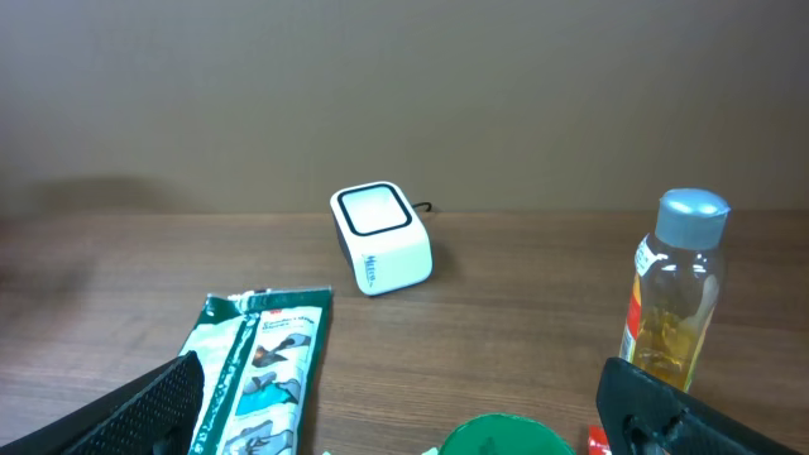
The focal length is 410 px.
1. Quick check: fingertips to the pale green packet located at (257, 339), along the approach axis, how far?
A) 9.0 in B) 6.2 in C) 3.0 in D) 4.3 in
A
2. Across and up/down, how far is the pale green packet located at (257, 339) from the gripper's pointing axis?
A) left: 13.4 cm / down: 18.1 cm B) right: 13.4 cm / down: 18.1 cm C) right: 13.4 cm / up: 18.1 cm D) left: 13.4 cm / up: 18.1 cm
A
